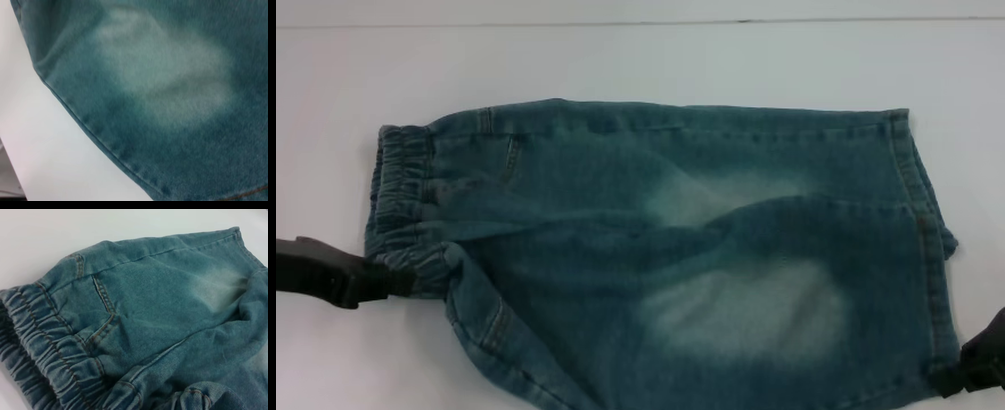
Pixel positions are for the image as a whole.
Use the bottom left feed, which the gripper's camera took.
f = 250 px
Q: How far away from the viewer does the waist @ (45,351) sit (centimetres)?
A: 20.9 centimetres
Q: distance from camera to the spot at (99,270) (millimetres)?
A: 305 millimetres
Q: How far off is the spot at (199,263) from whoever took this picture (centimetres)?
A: 41.9 centimetres
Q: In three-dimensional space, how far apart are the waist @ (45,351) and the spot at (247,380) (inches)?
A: 8.9 inches
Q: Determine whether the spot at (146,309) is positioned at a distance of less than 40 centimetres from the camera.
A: yes
